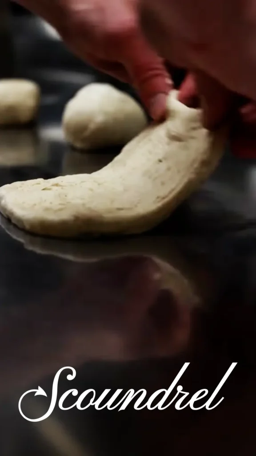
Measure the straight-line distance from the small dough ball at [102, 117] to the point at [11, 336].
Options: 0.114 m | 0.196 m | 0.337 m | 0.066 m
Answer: 0.337 m
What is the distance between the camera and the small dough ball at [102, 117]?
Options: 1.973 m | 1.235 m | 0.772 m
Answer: 0.772 m
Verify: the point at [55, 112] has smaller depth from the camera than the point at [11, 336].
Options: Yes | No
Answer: No
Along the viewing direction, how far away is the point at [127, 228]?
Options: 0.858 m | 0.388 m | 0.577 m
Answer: 0.577 m
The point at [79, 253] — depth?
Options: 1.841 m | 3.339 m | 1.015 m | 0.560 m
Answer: 0.560 m
